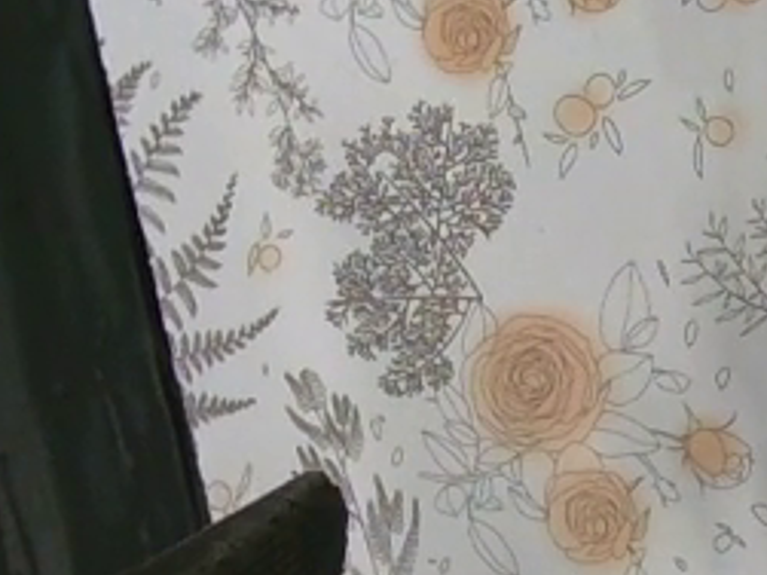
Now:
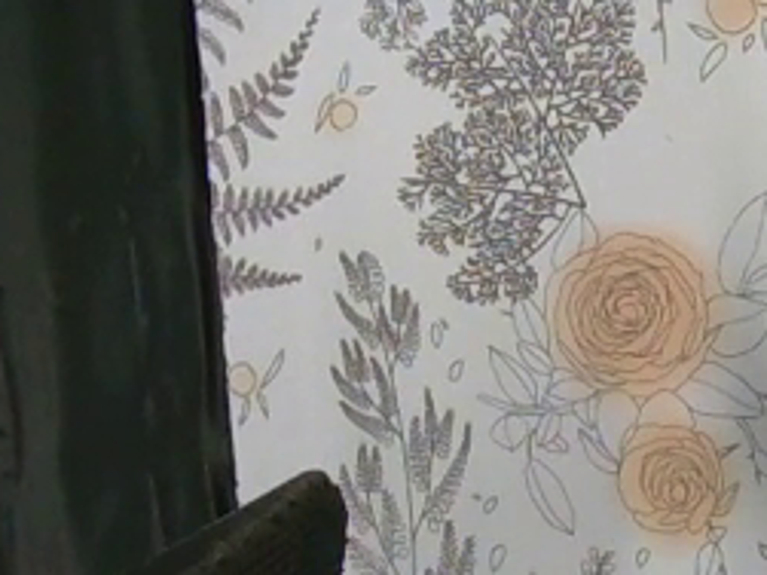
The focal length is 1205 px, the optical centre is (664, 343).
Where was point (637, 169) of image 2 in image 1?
[520, 261]
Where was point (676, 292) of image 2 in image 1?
[570, 357]
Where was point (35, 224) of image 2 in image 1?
[24, 394]
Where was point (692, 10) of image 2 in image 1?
[544, 122]
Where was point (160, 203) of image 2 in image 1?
[127, 358]
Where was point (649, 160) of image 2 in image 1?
[529, 252]
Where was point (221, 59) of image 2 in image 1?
[161, 229]
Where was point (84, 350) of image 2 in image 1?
[81, 494]
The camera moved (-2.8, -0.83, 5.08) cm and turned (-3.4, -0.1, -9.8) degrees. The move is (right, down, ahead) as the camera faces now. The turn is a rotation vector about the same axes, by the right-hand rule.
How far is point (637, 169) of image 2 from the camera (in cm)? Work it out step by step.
Same point in image 1: (520, 261)
Lens distortion: small
Corrected for the turn = (520, 261) rotated by (3.4, 0.1, 9.8) degrees = (543, 166)
Shift in x = 543 - 637 = -94 px
Pixels from centre = 543 - 664 = -121 px
Depth = (focal length × move right - pixels from centre × move ahead) / shift = (1205 × (-2.8) - (-121) × 5.08) / (-94) = (-3374 - (-614.68)) / (-94) = -2759.32 / (-94) = 29.4 cm
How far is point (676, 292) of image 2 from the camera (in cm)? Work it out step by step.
Same point in image 1: (570, 357)
Lens distortion: small
Corrected for the turn = (570, 357) rotated by (3.4, 0.1, 9.8) degrees = (577, 270)
Shift in x = 577 - 676 = -99 px
Pixels from centre = 577 - 664 = -87 px
Depth = (focal length × move right - pixels from centre × move ahead) / shift = (1205 × (-2.8) - (-87) × 5.08) / (-99) = (-3374 - (-441.96)) / (-99) = -2932.04 / (-99) = 29.6 cm
